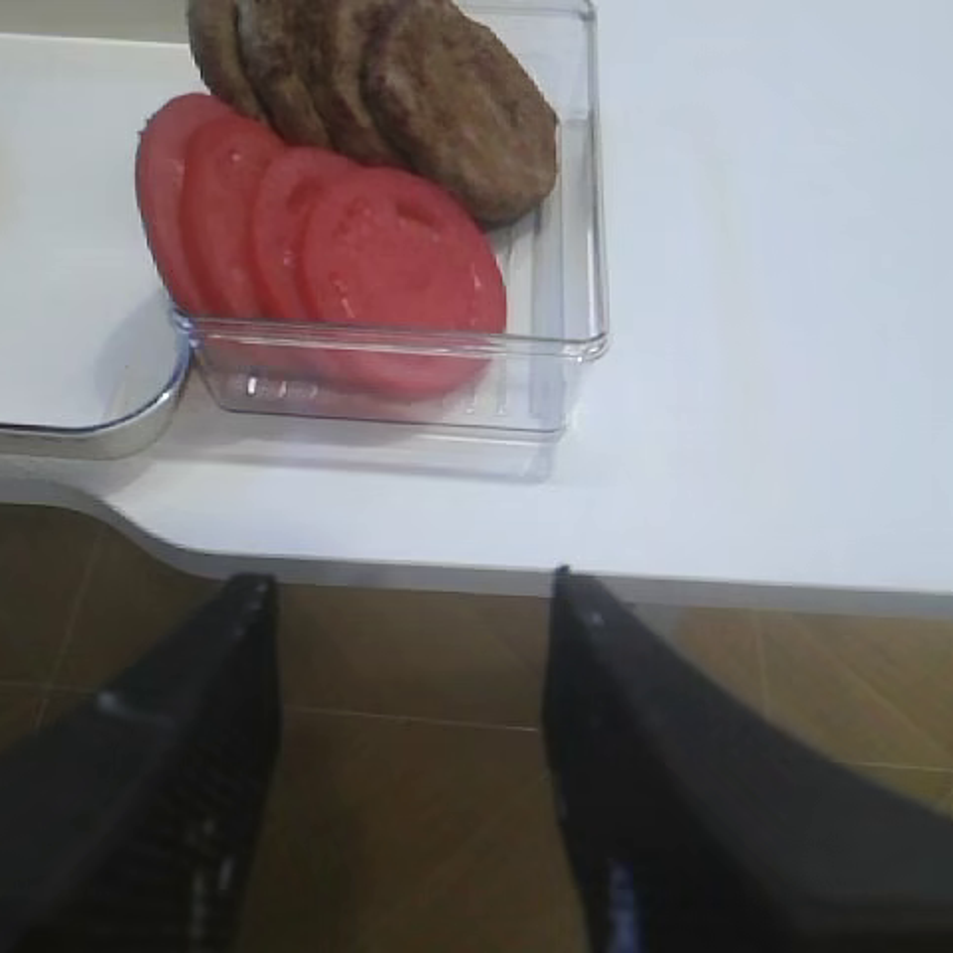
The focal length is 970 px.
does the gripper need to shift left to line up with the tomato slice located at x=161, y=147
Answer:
Yes
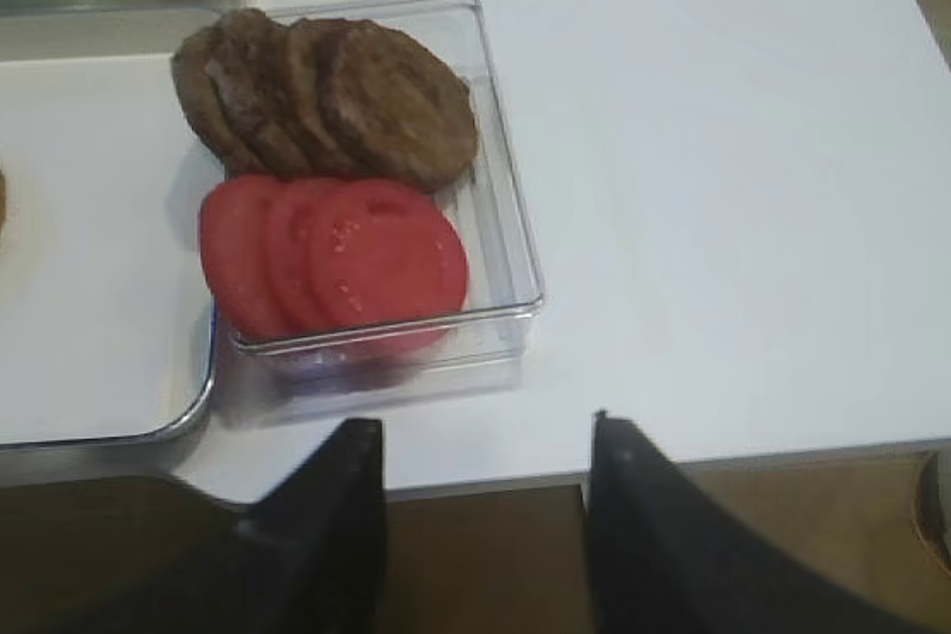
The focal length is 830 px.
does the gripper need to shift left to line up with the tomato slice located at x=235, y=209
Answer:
Yes
